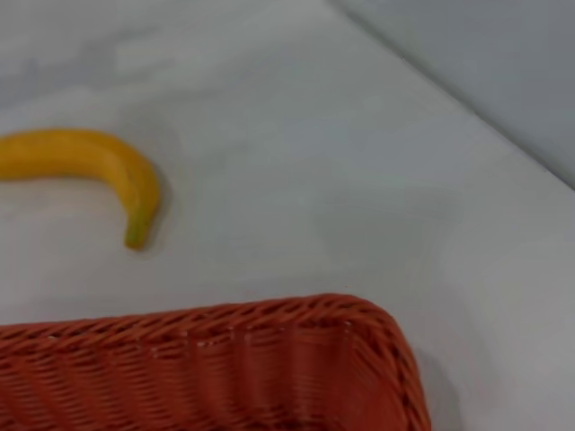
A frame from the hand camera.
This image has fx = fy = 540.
Input: Along the viewing direction, how far away is the surface at (438,347)?
Output: 325 mm.
Input: Report the depth value at the banana.
Output: 408 mm.
